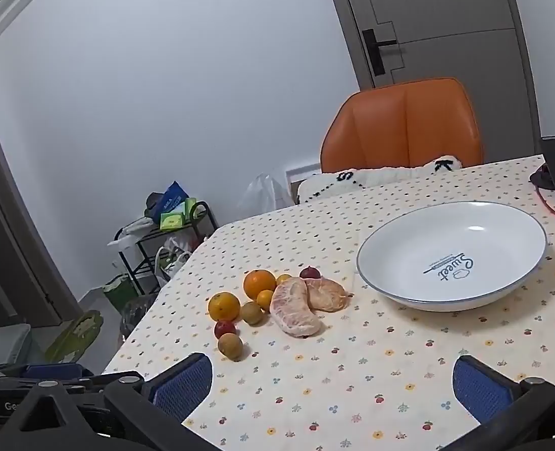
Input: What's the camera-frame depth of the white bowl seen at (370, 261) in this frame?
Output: 0.4 m
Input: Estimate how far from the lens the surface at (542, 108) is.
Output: 1.5 m
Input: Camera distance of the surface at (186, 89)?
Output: 2.0 m
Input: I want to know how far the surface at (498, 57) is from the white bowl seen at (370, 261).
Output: 1.7 m
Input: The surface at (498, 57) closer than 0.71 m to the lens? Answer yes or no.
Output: no
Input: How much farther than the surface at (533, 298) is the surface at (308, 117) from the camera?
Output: 1.6 m
